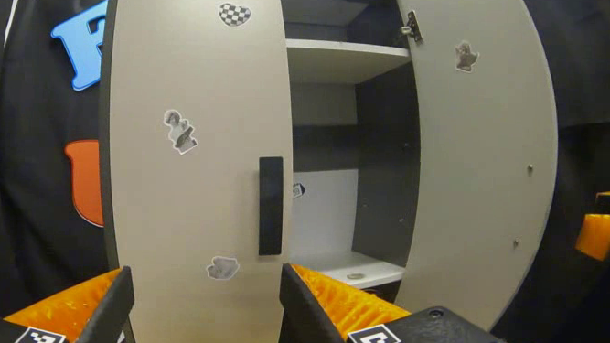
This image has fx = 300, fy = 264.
distance from camera to the point at [408, 330]? A rough figure will do. Spell it out.
Answer:
nine centimetres
Find out if the point at [256, 273] is farther than 55 centimetres from the camera
True or false?
Answer:
false
Out of the point at [245, 318] and the point at [380, 62], which is closer in?
Answer:
the point at [245, 318]
For this image, is the camera closer to the point at [183, 155] or not, when compared with the point at [378, 192]? True or false?
Answer:
true
What's the length of the vector from the point at [308, 37] to the point at [245, 318]? A rough figure will do. Spell it out.
Answer:
sixty-nine centimetres
